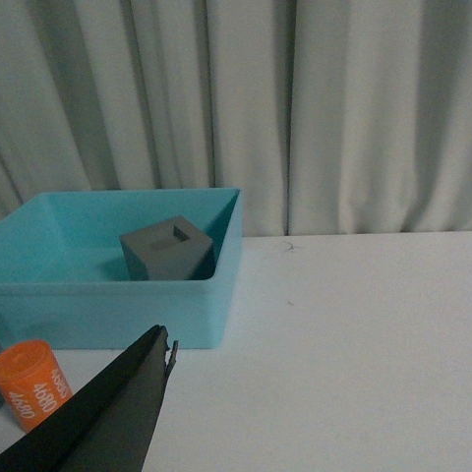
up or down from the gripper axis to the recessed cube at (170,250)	down
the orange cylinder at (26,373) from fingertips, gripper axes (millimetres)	223 to the left, 192 down, 152 forward
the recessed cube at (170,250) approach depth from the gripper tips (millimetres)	336
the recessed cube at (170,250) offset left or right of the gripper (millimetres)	143 to the left
